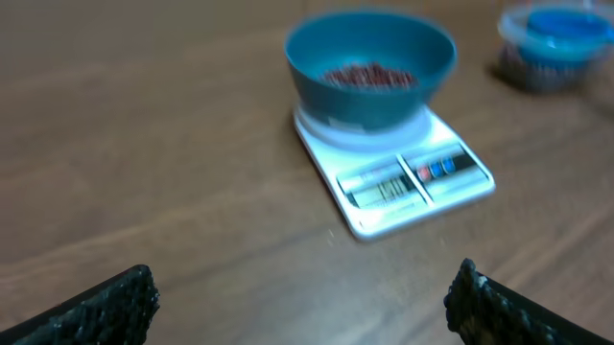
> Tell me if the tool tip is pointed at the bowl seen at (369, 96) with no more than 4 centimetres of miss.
Nope.
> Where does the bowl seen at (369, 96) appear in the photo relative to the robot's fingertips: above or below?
Above.
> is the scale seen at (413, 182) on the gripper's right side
Yep.
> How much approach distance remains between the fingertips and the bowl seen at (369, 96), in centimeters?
19.1 centimetres.
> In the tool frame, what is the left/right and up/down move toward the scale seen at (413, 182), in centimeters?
Right by 10.1 centimetres; down by 6.8 centimetres.
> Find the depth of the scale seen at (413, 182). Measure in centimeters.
30.1 centimetres.
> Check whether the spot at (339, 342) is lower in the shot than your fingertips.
Yep.
